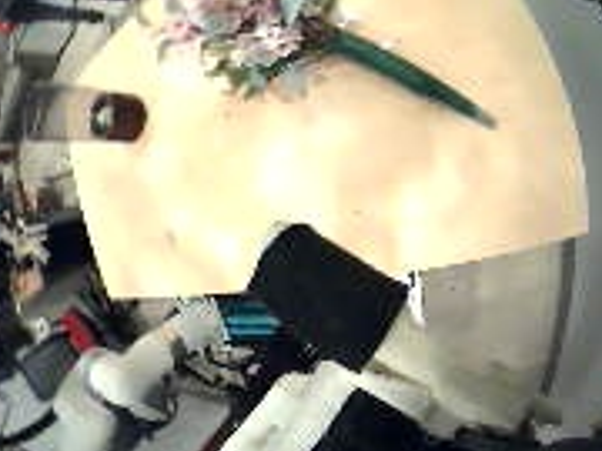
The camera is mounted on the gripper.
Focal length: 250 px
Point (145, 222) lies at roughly 21.6 inches from the camera.
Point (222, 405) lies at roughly 60.7 inches from the camera.
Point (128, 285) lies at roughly 24.8 inches from the camera.
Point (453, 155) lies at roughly 13.3 inches from the camera.
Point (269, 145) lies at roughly 16.4 inches from the camera.
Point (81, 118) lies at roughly 13.5 inches from the camera.
